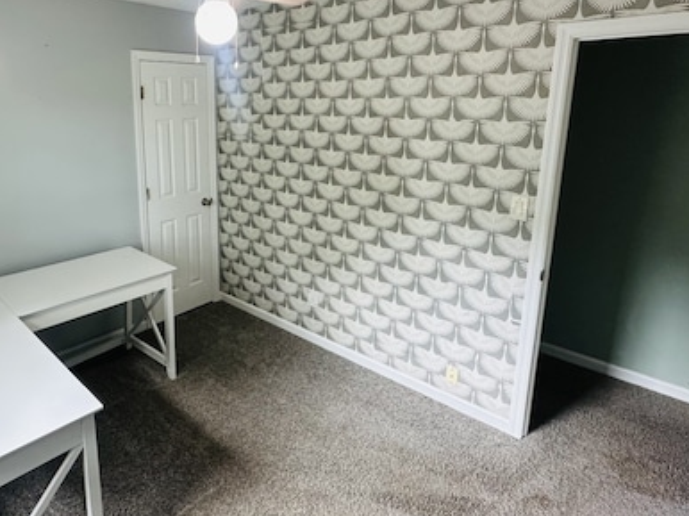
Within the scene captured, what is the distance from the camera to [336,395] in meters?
2.92

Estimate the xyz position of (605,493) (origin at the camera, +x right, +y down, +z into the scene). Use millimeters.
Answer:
(1099, 1001, 2475)

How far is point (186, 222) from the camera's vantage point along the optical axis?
134 inches

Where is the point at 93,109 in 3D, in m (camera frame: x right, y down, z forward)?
(-1.60, -0.94, 2.56)

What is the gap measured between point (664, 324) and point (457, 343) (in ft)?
4.35

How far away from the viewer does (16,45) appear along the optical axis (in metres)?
2.09

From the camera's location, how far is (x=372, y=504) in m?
2.23

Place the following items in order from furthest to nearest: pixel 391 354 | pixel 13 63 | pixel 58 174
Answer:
pixel 391 354
pixel 58 174
pixel 13 63

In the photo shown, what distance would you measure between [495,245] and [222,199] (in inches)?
82.3

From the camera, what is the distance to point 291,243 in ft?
10.9

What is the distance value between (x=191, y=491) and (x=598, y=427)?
216 centimetres

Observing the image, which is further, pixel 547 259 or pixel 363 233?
pixel 363 233

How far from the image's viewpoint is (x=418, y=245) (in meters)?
2.77

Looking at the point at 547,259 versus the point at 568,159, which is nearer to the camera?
the point at 547,259

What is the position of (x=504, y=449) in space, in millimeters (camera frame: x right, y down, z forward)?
(745, 918, 2662)

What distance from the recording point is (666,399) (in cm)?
327

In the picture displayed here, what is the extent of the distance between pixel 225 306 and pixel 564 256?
251 centimetres

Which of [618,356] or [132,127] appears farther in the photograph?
[618,356]

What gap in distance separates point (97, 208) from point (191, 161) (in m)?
0.82

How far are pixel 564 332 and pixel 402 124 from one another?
1921 millimetres

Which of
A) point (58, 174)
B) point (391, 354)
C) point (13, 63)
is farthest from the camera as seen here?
point (391, 354)

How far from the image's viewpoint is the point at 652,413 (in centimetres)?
311

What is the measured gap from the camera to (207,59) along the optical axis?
3179 mm
